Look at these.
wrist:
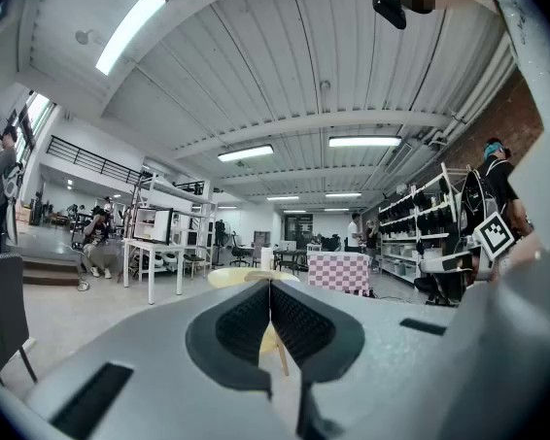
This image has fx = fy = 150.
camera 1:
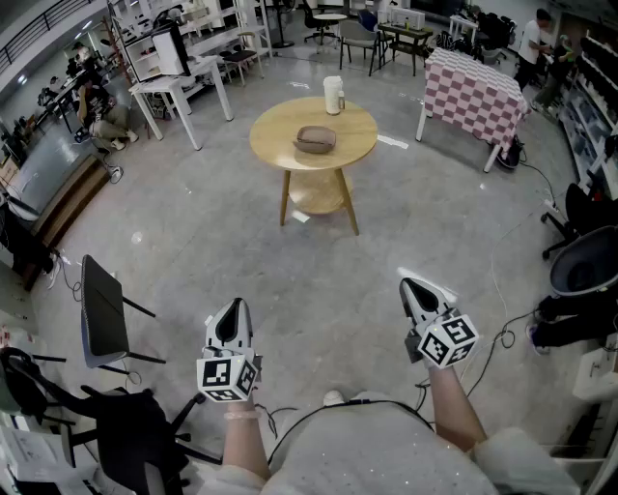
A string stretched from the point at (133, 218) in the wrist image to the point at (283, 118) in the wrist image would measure 3.1 m.
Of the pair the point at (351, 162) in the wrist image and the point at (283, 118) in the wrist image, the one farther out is the point at (351, 162) in the wrist image.
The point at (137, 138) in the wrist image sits 2.0 m from the camera.
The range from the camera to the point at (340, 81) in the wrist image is 1.3 m.
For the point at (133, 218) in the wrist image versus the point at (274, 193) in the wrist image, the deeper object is the point at (274, 193) in the wrist image.
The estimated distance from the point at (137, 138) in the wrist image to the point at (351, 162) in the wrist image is 5.0 m.
